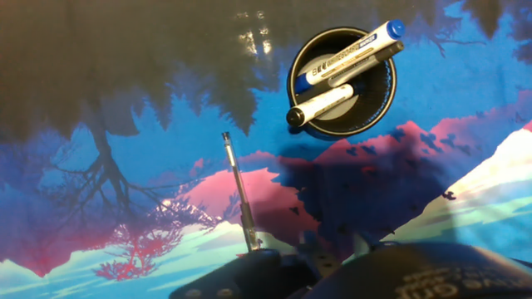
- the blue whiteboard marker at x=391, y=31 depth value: 27.6 cm.
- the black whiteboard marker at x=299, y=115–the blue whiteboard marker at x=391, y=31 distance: 9.0 cm.
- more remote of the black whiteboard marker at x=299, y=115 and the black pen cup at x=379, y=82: The black pen cup.
